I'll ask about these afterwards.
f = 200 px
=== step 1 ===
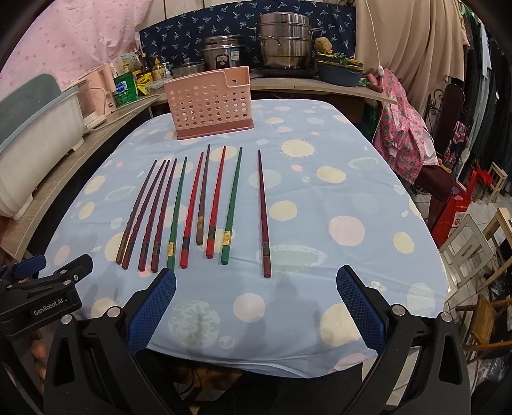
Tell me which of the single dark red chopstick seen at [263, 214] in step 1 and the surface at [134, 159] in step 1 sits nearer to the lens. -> the single dark red chopstick seen at [263, 214] in step 1
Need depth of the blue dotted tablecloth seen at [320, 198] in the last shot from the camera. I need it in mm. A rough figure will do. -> 260 mm
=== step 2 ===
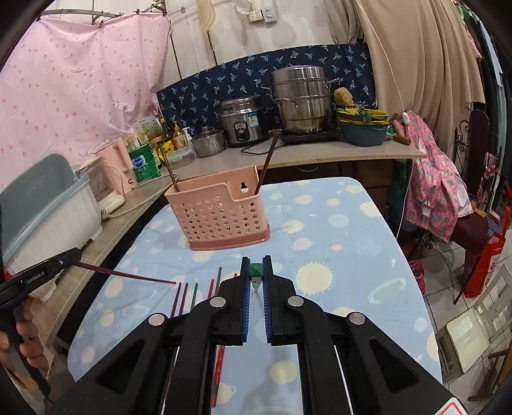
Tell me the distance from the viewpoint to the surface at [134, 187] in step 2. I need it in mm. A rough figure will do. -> 786 mm
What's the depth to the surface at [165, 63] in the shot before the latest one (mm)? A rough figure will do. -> 918 mm
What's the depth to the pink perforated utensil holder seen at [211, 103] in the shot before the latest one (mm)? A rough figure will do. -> 369 mm
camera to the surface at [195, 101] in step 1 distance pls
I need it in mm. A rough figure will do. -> 360 mm
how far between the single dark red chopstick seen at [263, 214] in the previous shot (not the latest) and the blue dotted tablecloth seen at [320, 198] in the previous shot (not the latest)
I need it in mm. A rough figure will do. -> 81 mm
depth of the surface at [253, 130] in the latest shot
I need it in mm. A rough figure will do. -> 953 mm
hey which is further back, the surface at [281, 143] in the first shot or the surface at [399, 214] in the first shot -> the surface at [281, 143] in the first shot
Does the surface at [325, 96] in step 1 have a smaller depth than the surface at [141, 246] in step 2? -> no
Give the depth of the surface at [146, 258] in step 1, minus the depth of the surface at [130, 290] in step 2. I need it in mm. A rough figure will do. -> -148 mm
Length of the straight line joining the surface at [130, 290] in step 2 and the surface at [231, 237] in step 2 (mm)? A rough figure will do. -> 272 mm
